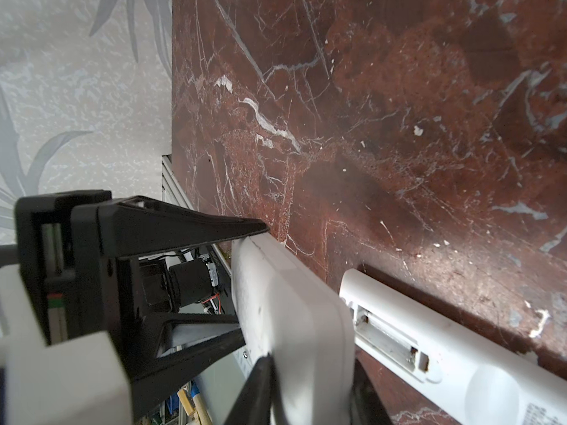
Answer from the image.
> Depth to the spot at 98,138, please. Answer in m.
0.588 metres from the camera.
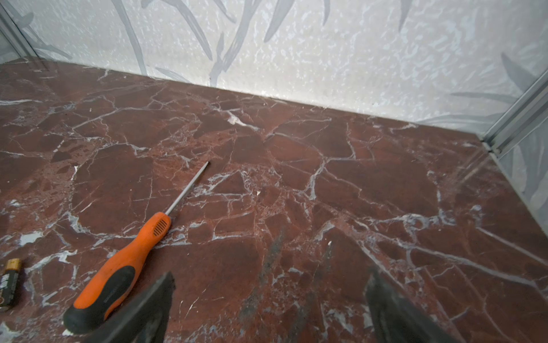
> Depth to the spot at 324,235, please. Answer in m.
0.219 metres from the camera.
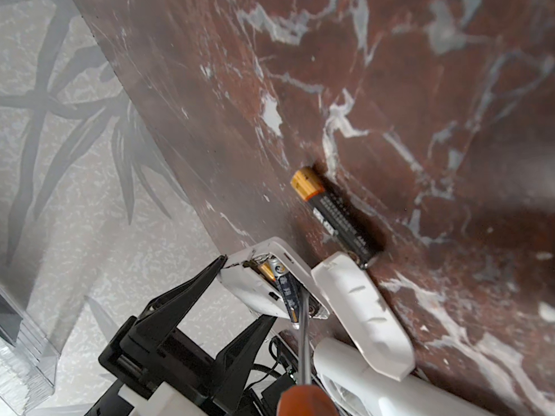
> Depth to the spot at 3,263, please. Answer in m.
0.671 metres from the camera.
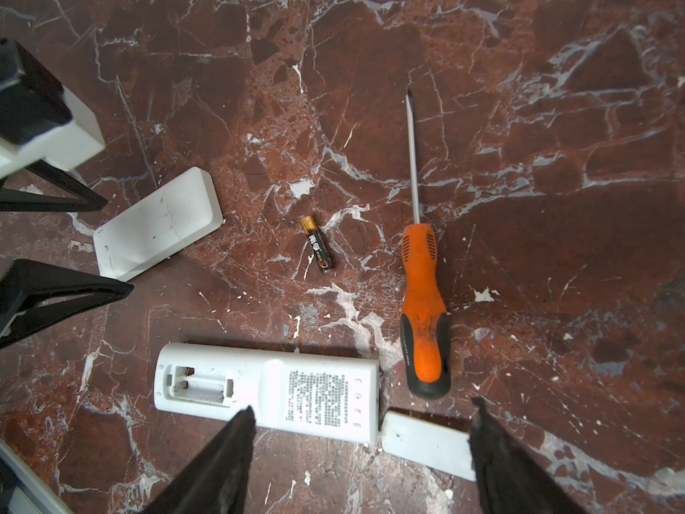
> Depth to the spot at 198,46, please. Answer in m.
0.293 metres from the camera.
